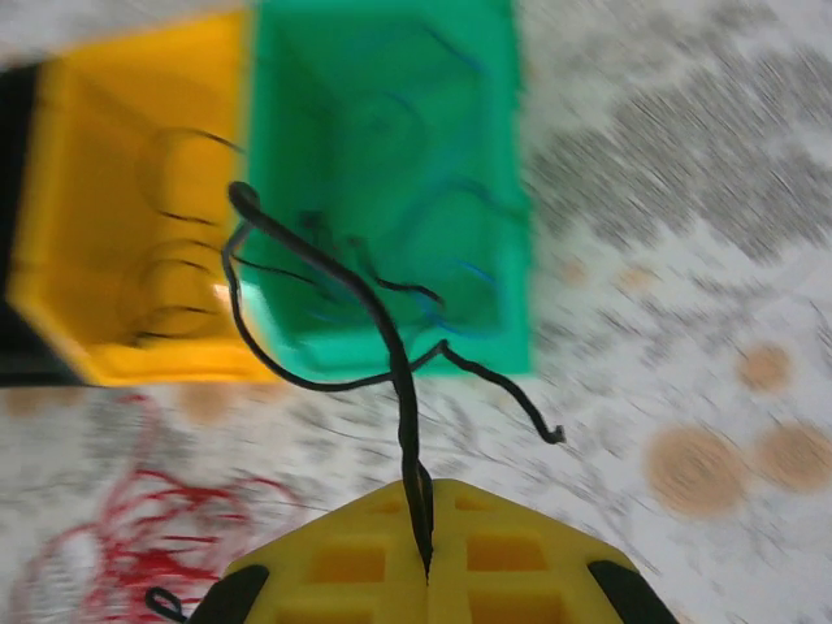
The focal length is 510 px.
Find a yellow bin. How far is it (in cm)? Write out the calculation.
Pixel: (125, 213)
Edges: (117, 39), (144, 383)
Size in the image = √((144 − 117)² + (383 − 39)²) = 345 px
True size ≈ 18.1 cm
Distance = focal length × true size ÷ size in the image = 510 × 18.1 ÷ 345 = 26.8 cm
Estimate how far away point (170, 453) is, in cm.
29.9
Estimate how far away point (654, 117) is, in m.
0.26
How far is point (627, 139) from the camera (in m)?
0.26
